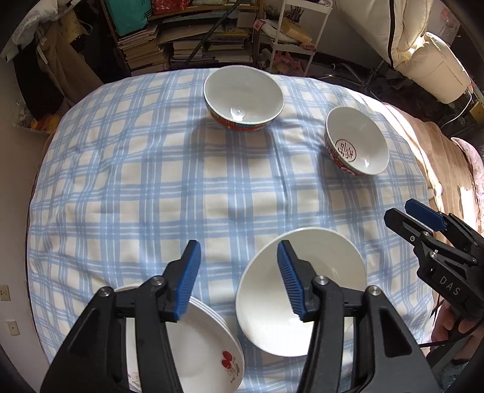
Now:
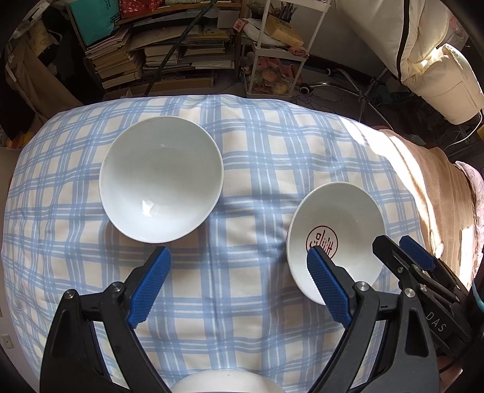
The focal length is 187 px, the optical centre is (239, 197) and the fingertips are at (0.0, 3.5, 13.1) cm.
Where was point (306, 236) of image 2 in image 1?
[335, 144]
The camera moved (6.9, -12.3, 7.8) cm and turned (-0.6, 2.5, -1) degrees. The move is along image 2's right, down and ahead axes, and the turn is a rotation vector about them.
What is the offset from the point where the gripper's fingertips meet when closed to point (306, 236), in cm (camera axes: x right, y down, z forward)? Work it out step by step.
Same point in image 1: (335, 144)
Lens distortion: too large to triangulate
Depth ≈ 18.2 cm
Right of the camera ≈ 6.9 cm
Down from the camera ≈ 4.1 cm
Offset = (right, down, depth) - fingertips = (6.9, 4.1, 18.2) - (0.0, 3.5, 13.1) = (6.9, 0.6, 5.1) cm
Is that point where the fingertips would close? no
